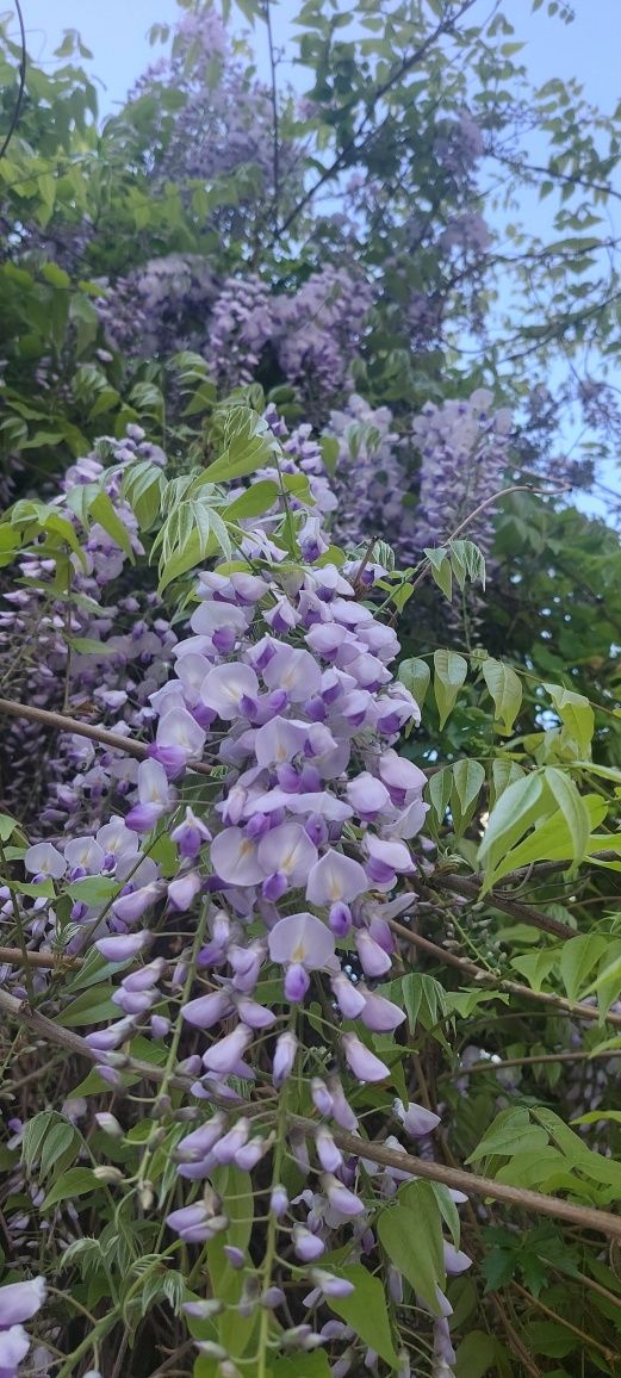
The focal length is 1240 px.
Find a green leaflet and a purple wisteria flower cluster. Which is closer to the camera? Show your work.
Green leaflet: at (416, 1240), depth ≈ 46.6 cm
Purple wisteria flower cluster: at (460, 466), depth ≈ 94.7 cm
Comparison: 46.6 < 94.7
Closer: green leaflet
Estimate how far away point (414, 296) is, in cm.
120.0
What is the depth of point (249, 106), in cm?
126.3
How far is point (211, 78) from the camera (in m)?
1.283
